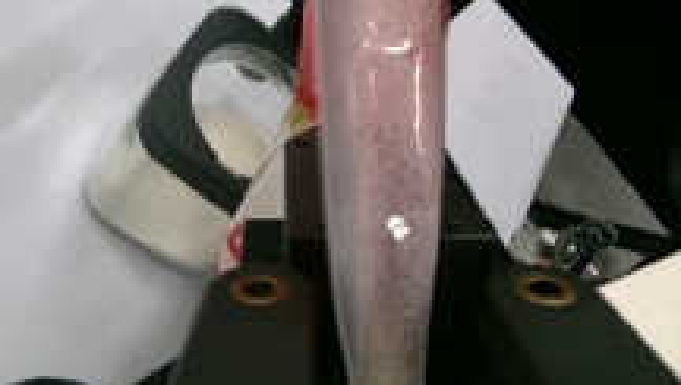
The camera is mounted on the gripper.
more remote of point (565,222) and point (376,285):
Point (565,222).
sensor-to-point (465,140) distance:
17.6 inches.
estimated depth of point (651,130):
49.3 inches.
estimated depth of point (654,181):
54.0 inches.
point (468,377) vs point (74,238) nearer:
Point (468,377).
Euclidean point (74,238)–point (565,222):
49.9 inches.
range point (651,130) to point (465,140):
36.9 inches.
